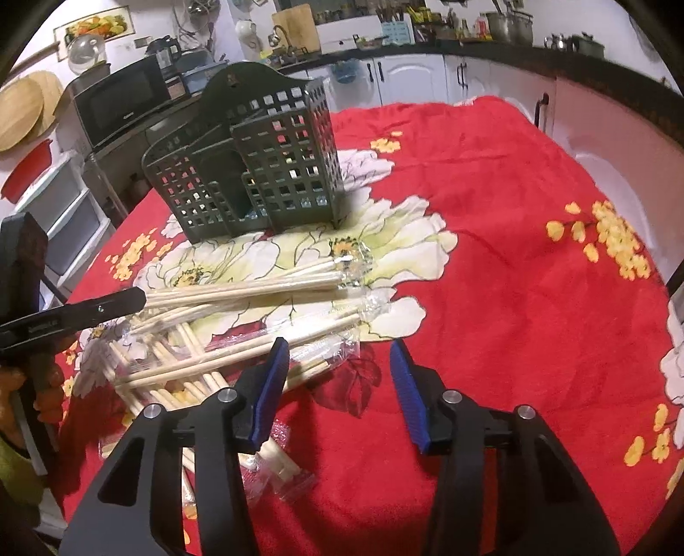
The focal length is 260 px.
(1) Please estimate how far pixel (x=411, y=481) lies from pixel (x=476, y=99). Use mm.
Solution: 613
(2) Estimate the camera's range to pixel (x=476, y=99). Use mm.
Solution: 396
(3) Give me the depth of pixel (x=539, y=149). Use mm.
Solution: 234
